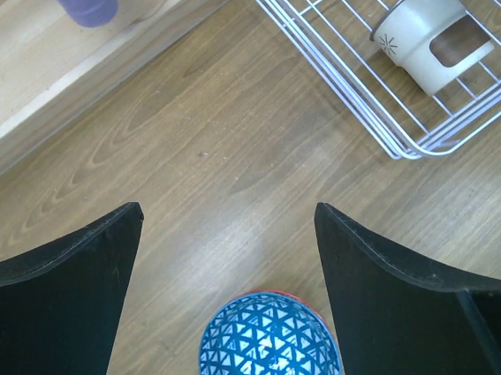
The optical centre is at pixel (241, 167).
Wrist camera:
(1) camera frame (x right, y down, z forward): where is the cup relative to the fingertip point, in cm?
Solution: (16.9, -13.4, 14.9)
